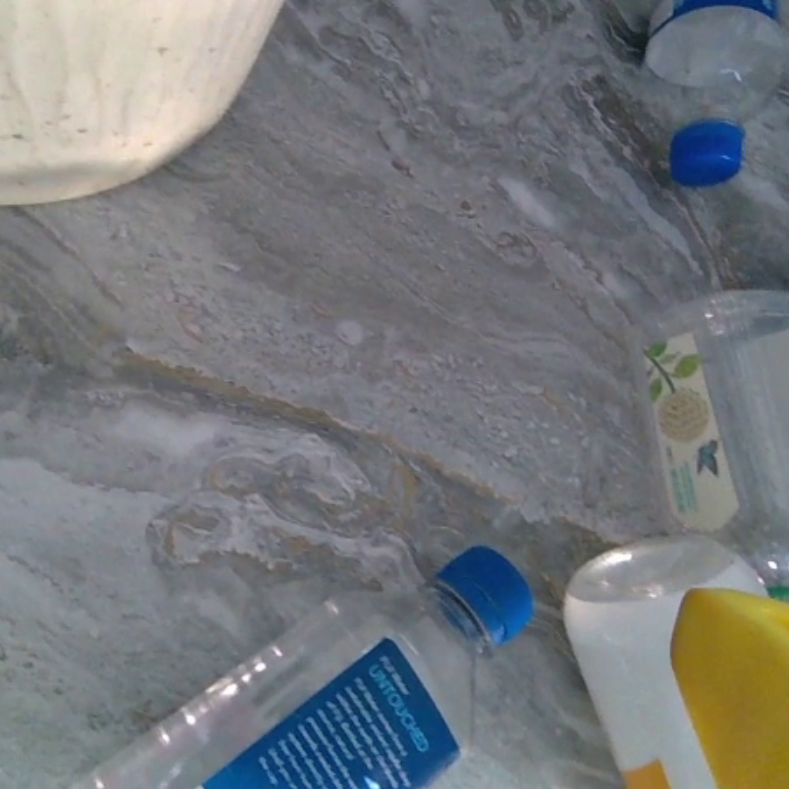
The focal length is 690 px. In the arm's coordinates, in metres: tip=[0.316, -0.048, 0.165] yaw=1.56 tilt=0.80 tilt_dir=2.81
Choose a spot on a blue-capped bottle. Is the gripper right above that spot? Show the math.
Blue-capped bottle: at (361, 732)
Where the gripper would land: (186, 607)
Gap right in the picture ≈ 0.041 m
Gap up in the picture ≈ -0.031 m
Picture right, in the arm's axes = (cos(yaw), sin(yaw)) = (cos(1.56), sin(1.56)) = (0.011, 1.000)
Picture up, in the arm's axes = (-sin(yaw), cos(yaw)) = (-1.000, 0.011)
Move = gap right × picture right + gap up × picture up = 0.041 × (0.011, 1.000) + (-0.031) × (-1.000, 0.011) = (0.031, 0.041) m
New position = tip + move = (0.316, -0.048) + (0.031, 0.041) = (0.347, -0.007) m
Distance to move = √(0.031² + 0.041²) = 0.051 m
Lined up (within 0.02 m)? 0.051 ≥ 0.02, so no
